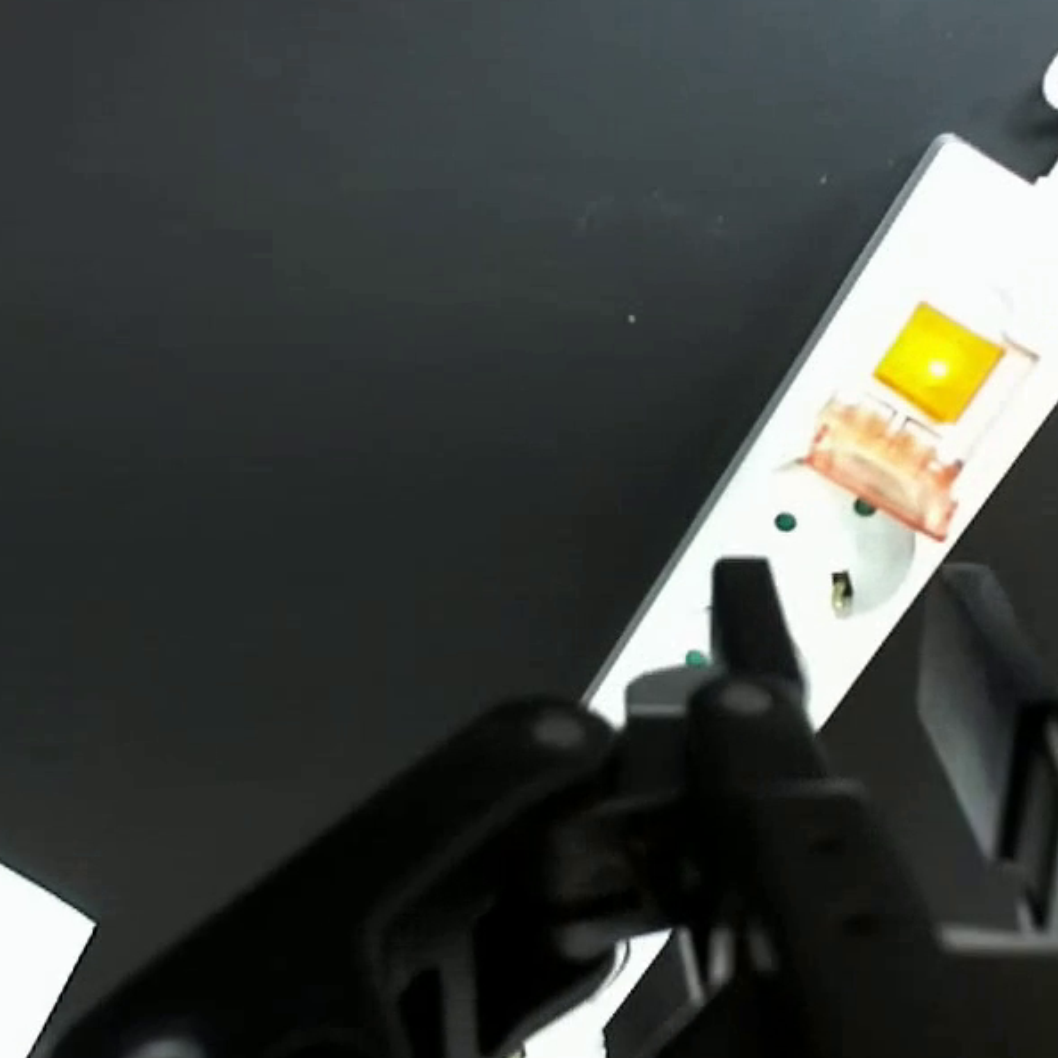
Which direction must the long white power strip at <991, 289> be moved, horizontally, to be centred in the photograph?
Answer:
Left
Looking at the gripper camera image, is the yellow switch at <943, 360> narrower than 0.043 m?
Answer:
Yes
